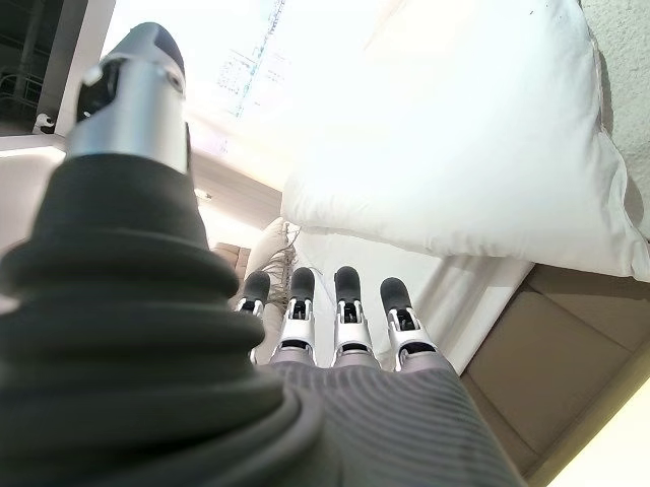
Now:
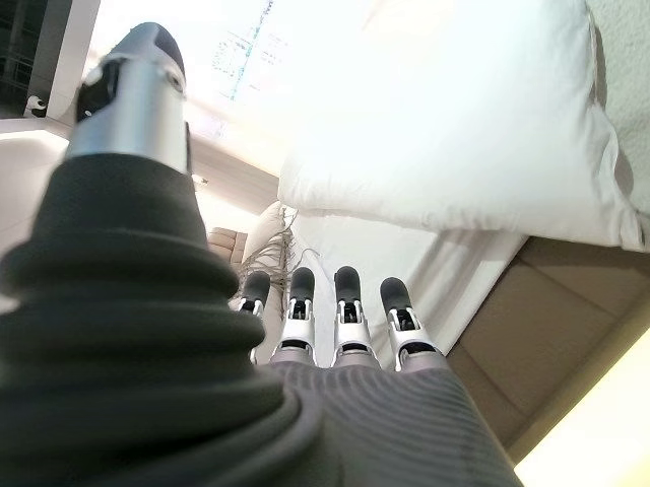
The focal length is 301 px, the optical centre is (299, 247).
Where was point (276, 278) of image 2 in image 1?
[278, 296]
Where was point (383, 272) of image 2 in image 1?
hidden
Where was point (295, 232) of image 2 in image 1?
[298, 249]
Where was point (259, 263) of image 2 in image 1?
hidden
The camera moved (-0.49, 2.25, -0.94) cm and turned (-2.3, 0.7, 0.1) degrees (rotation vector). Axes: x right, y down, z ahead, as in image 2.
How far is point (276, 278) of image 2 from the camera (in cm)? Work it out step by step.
Same point in image 1: (278, 296)
Lens distortion: small
Corrected for the turn = (278, 296) rotated by (2.3, -0.7, -0.1) degrees = (275, 284)
Disparity in y = 284 - 278 = 6 px, too small to triangulate
Estimated depth ≈ 127.4 cm
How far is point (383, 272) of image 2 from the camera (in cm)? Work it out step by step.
Same point in image 1: hidden, so can't triangulate
Estimated depth ≈ 68.4 cm
